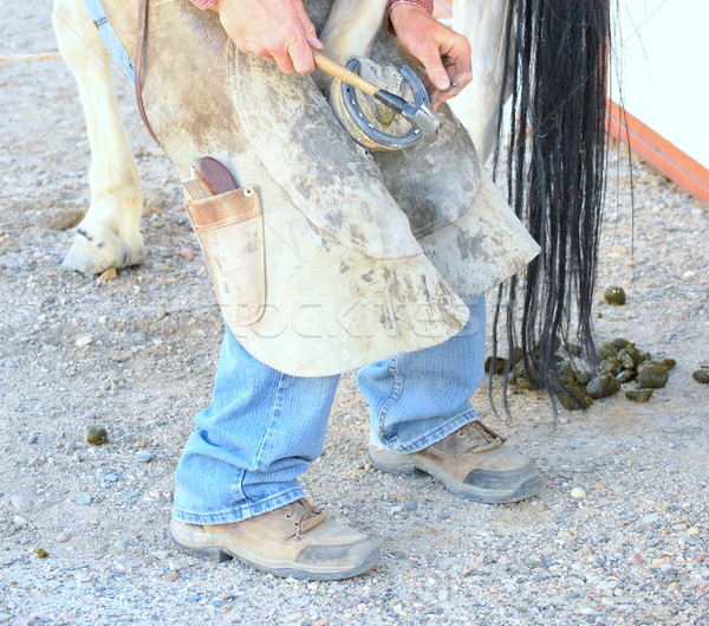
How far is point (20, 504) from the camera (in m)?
4.047
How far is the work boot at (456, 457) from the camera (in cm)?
414.1
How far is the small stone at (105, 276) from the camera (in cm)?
609.0
